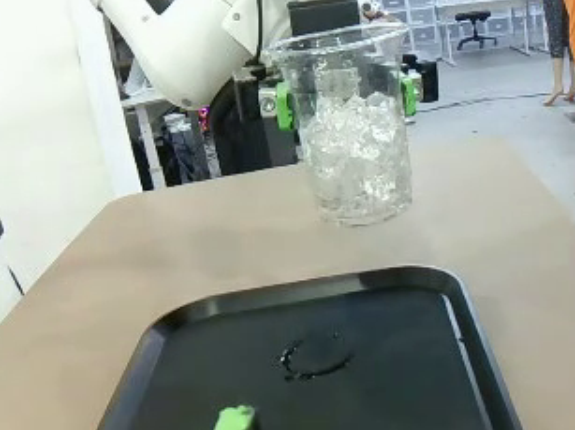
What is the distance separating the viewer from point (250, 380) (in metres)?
0.46

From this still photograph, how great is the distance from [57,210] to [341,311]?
170.9 centimetres

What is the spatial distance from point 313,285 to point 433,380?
0.540 feet

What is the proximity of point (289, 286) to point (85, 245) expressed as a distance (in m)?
0.39

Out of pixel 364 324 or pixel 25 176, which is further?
pixel 25 176

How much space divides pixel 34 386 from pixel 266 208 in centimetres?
37.4

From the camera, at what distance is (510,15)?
5.63 m

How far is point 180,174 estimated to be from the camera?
154.64 inches

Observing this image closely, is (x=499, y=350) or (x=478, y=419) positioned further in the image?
(x=499, y=350)

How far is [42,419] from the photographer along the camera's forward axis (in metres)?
0.46

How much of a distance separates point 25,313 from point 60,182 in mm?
1424

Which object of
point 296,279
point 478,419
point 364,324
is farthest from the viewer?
point 296,279

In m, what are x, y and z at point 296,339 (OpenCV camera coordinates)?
(0.006, 0.091, 0.496)

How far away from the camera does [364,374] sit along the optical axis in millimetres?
430

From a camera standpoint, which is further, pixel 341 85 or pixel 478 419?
pixel 341 85

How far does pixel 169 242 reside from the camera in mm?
777

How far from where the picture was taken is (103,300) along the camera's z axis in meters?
0.65

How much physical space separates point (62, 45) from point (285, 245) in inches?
57.93

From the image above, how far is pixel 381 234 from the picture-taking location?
650mm

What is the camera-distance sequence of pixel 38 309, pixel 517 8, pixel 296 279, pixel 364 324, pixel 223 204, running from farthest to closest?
pixel 517 8 > pixel 223 204 > pixel 38 309 > pixel 296 279 > pixel 364 324

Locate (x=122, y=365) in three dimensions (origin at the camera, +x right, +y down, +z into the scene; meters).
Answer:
(-0.130, 0.117, 0.516)

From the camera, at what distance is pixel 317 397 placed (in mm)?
421

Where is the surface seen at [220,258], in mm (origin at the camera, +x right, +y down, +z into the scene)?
(-69, 44, 686)
